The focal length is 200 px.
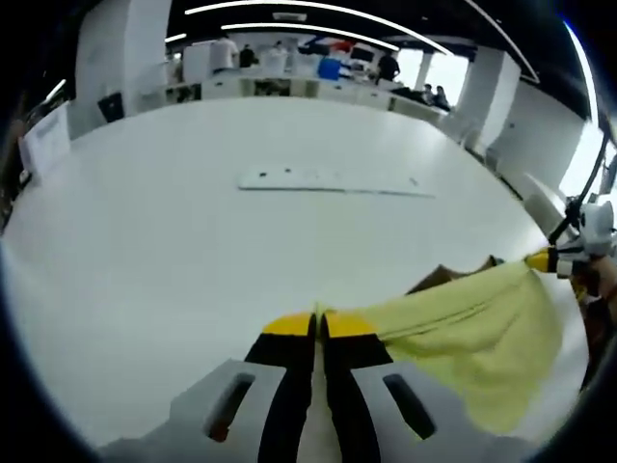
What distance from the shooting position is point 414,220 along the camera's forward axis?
227 millimetres

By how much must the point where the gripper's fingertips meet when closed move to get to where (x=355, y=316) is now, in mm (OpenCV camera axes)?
(24, -2, -21)

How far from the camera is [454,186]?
326mm

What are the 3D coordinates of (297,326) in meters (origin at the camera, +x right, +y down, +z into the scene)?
(-0.010, 0.051, 0.096)

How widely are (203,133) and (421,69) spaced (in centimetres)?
608.2

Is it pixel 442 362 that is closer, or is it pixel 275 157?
pixel 442 362

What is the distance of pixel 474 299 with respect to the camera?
0.14 metres

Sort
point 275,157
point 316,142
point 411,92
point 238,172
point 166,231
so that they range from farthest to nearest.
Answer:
point 411,92 → point 316,142 → point 275,157 → point 238,172 → point 166,231

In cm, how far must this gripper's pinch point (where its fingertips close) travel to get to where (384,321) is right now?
5.2

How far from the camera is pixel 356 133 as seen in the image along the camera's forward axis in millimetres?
416

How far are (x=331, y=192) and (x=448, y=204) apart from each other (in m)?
0.19

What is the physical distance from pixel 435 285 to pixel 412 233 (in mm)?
68

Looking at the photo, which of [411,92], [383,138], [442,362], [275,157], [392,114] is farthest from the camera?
[411,92]

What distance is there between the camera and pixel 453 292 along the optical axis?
5.52 inches

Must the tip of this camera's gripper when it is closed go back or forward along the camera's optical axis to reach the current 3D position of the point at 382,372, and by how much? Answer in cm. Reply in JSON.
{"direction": "back", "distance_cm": 6.6}

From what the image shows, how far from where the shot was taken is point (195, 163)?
25.3cm

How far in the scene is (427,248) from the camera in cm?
19.7

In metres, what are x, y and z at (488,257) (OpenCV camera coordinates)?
(0.231, 0.040, 0.201)

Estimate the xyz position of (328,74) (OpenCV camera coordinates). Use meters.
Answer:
(0.123, -1.563, 1.673)

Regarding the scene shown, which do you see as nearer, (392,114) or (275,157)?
(275,157)

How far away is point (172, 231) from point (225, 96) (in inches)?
77.70

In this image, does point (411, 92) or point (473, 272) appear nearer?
point (473, 272)

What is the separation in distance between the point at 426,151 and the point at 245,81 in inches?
82.48

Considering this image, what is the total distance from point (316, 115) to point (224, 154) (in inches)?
12.20

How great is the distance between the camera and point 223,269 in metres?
0.15

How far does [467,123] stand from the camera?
1627 millimetres

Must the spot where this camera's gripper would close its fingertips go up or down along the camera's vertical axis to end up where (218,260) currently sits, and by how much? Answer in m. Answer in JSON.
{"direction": "up", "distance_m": 0.023}
